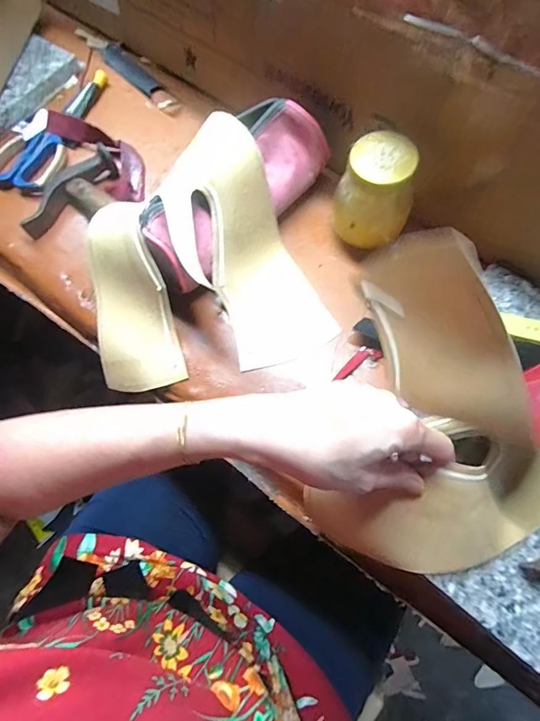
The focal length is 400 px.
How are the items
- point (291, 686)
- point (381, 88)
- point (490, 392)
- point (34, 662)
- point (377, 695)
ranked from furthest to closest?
point (377, 695), point (291, 686), point (381, 88), point (490, 392), point (34, 662)

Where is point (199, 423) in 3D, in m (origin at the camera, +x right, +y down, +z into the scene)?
(-0.040, 0.036, 0.224)

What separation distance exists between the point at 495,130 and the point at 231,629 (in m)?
0.492

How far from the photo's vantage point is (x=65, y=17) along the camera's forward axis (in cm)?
52.2

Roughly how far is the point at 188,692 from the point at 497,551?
9.02 inches

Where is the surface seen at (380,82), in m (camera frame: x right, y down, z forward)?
(0.091, -0.227, 0.324)

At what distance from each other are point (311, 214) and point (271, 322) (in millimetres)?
132

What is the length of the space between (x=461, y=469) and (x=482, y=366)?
7.2 centimetres

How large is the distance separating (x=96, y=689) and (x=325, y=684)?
0.291 m

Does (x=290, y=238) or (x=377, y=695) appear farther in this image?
(x=377, y=695)

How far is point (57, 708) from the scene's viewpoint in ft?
0.625

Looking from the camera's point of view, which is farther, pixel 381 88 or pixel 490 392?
pixel 381 88

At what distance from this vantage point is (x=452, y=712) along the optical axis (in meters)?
0.758

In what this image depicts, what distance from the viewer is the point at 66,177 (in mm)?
421

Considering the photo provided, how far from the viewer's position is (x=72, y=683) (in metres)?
0.203

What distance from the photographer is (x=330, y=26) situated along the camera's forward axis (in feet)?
1.102

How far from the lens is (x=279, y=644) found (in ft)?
1.321

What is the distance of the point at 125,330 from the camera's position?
1.244 feet

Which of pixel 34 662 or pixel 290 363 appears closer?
pixel 34 662

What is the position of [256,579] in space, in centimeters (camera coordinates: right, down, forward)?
(-1.7, 27.4, 49.6)

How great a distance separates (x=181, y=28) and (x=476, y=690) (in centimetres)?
116.4

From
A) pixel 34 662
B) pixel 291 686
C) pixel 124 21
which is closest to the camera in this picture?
pixel 34 662

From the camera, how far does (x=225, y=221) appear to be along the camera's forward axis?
367 millimetres
